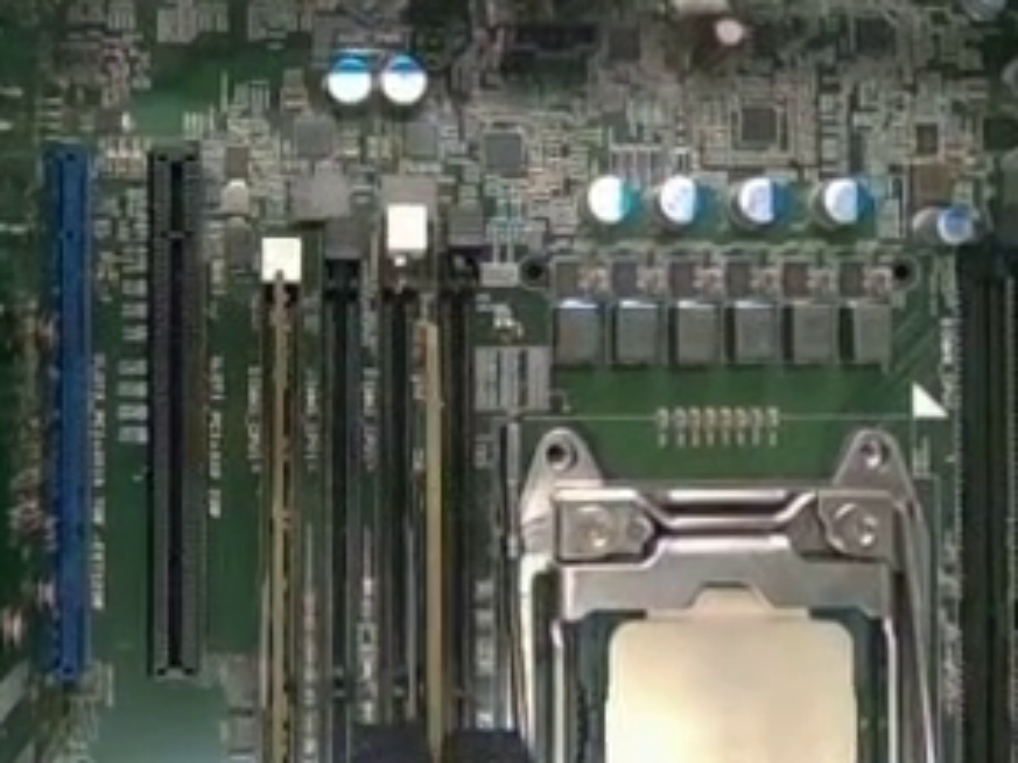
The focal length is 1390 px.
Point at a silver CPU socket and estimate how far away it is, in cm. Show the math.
Location: (739, 729)
Edges: (515, 680), (935, 668)
Size in the image = √((935 - 515)² + (680 - 668)²) = 420 px
Actual size ≈ 7.4 cm
Depth = focal length · actual size / size in the image = 1390 · 7.4 / 420 = 24.5 cm
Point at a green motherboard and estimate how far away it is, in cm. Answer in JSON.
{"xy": [704, 117], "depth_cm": 24.9}
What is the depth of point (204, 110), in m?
0.246
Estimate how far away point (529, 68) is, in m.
0.248
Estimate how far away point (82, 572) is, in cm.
24.0
